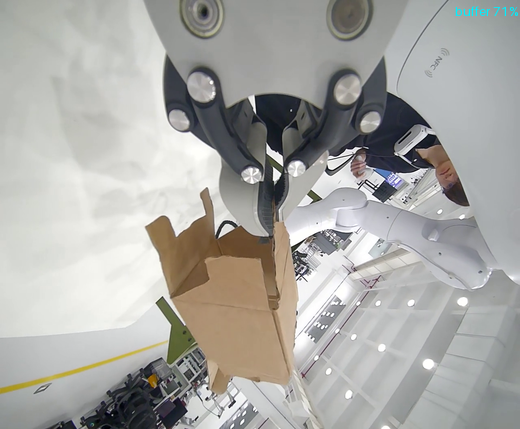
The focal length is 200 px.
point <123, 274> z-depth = 39.4 centimeters
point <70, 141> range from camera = 19.5 centimeters
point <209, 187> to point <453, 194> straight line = 98.8 centimeters
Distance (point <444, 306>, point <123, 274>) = 587.7 centimeters
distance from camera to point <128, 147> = 25.1 centimeters
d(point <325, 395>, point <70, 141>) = 684.3 centimeters
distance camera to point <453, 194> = 80.4 centimeters
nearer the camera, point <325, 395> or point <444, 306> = point <444, 306>
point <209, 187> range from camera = 44.5 centimeters
